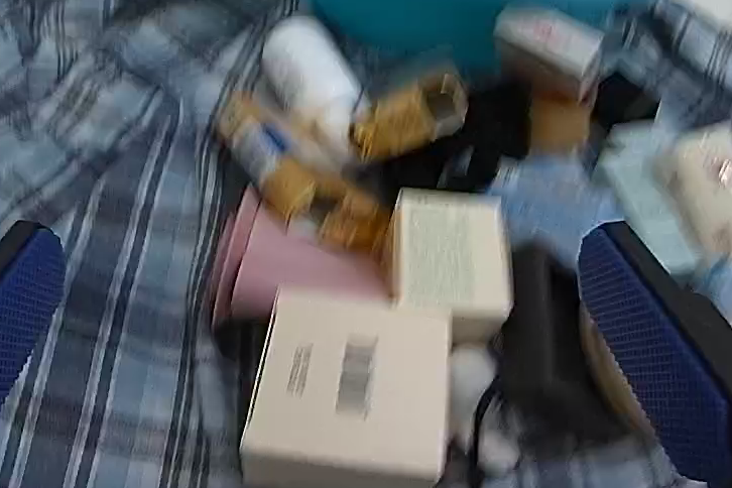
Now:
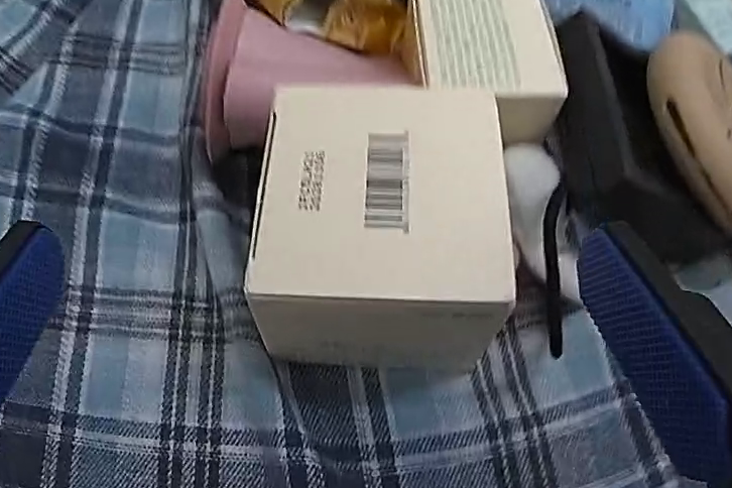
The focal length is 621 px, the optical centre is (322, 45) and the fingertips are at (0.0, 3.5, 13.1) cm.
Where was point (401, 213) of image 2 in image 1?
[363, 403]
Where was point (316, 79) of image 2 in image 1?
[310, 282]
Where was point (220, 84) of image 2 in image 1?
[231, 275]
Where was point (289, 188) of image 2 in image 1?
[281, 372]
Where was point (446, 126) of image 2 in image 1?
[408, 337]
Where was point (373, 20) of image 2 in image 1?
[361, 224]
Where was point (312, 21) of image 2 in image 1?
[310, 222]
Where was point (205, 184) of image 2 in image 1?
[207, 345]
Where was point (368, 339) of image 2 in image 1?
[326, 486]
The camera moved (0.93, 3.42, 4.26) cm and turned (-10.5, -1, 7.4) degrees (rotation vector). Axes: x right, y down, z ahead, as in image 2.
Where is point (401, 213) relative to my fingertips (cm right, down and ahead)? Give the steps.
Same point in image 1: (363, 403)
Lens distortion: too large to triangulate
Depth by eye: about 13.4 cm
Right of the camera: about 1.7 cm
Down from the camera: about 3.8 cm
From the fingertips = (right, down, depth) - fingertips = (1.7, 3.8, 13.4) - (0.0, 3.5, 13.1) = (1.7, 0.3, 0.3) cm
If I closed now, would that point be between the fingertips? yes
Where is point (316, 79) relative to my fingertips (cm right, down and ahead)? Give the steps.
Same point in image 1: (310, 282)
Lens distortion: too large to triangulate
Depth by eye: about 18.2 cm
Right of the camera = (x - centre x) * depth / focal length = (316 - 322) * 18.2 / 621 = -0.2 cm
Down from the camera = (y - centre y) * depth / focal length = (79 - 45) * 18.2 / 621 = 1.0 cm
From the fingertips = (right, down, depth) - fingertips = (-0.2, 1.0, 18.2) - (0.0, 3.5, 13.1) = (-0.2, -2.5, 5.1) cm
If I closed now, would that point be between the fingertips? no
